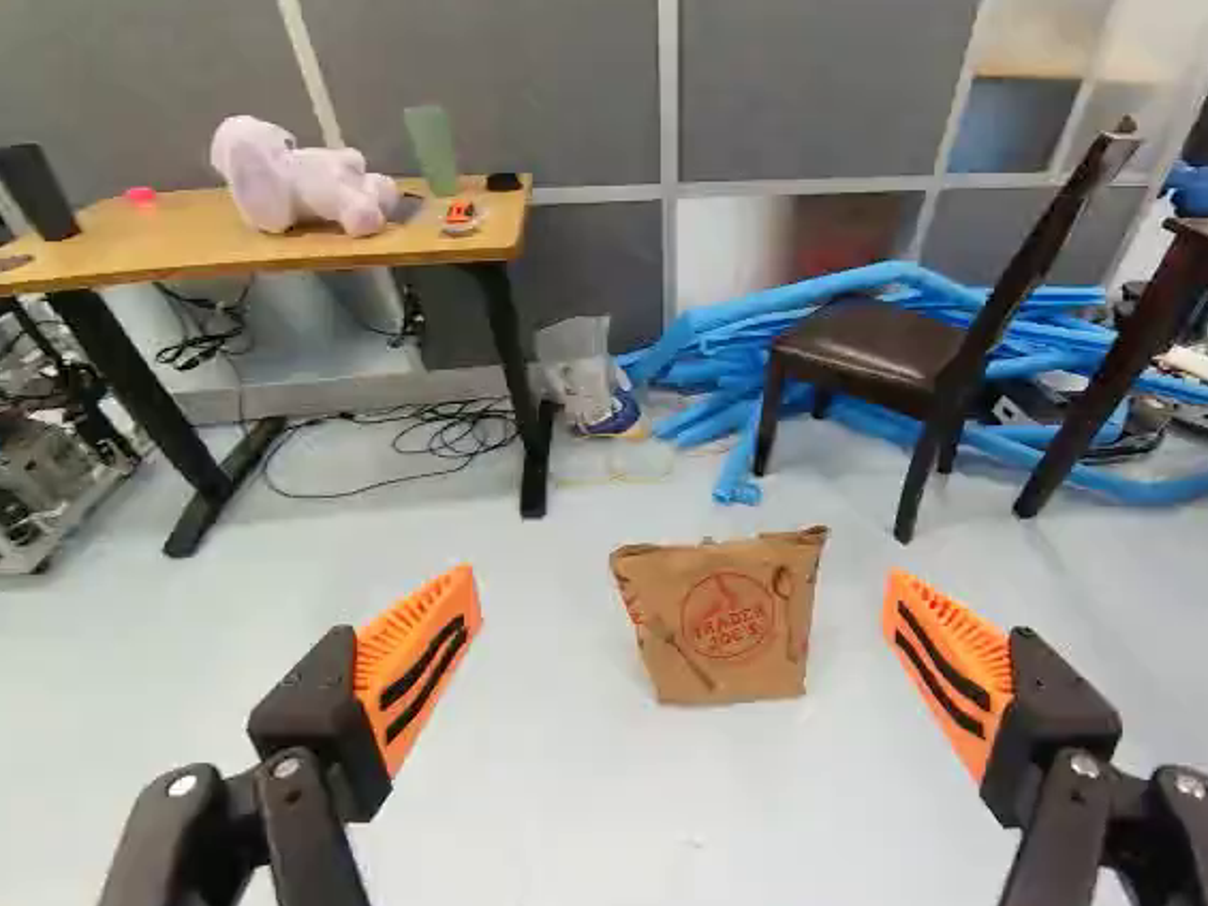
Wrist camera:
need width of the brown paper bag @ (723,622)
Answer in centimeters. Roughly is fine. Just about 33 centimeters.
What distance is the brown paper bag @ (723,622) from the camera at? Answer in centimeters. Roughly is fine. The depth is 97 centimeters.
